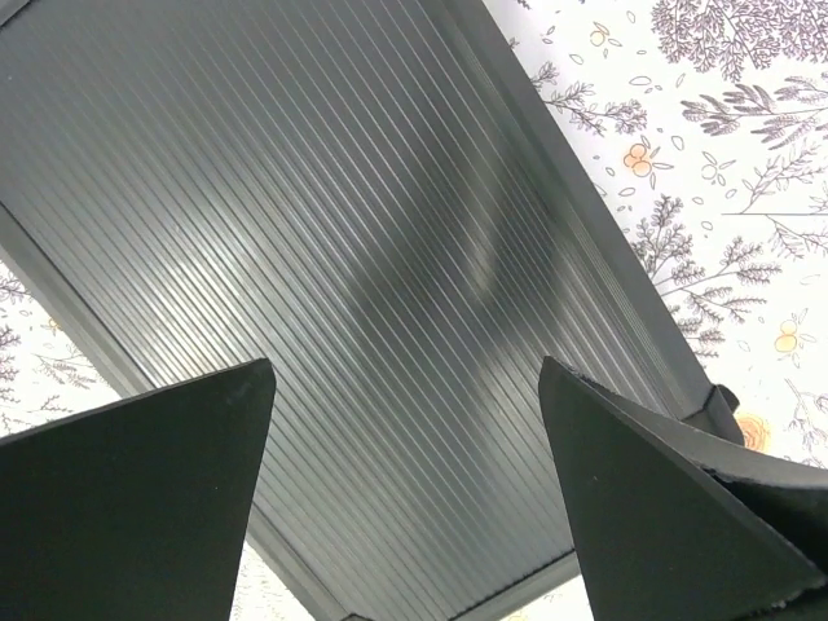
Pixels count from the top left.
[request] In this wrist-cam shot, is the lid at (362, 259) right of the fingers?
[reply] no
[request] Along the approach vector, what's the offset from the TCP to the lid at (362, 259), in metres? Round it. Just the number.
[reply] 0.06
